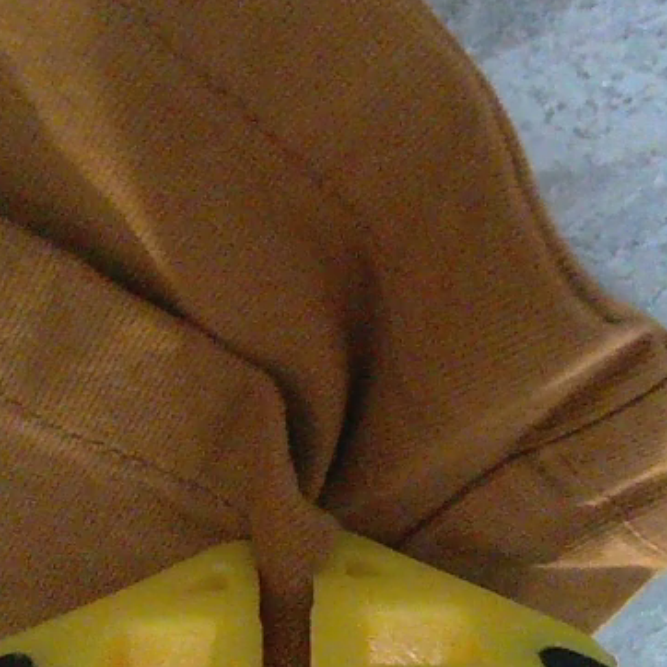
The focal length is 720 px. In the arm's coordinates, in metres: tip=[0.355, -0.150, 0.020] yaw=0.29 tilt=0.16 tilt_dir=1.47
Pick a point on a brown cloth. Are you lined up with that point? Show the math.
Brown cloth: pixel (220, 273)
Going straight down, the gripper lands at: (285, 575)
Error right in the picture ≈ -0.006 m
Error up in the picture ≈ 0.042 m
Picture right, in the arm's axes = (cos(yaw), sin(yaw)) = (cos(0.29), sin(0.29)) = (0.958, 0.286)
Picture up, in the arm's axes = (-sin(yaw), cos(yaw)) = (-0.286, 0.958)
Move = error right × picture right + error up × picture up = -0.006 × (0.958, 0.286) + 0.042 × (-0.286, 0.958) = (-0.018, 0.039) m
Goal = tip + move = (0.355, -0.150) + (-0.018, 0.039) = (0.337, -0.111) m
Distance to move = √((-0.018)² + 0.039²) = 0.043 m
Lined up (within 0.02 m)? 0.043 ≥ 0.02, so no
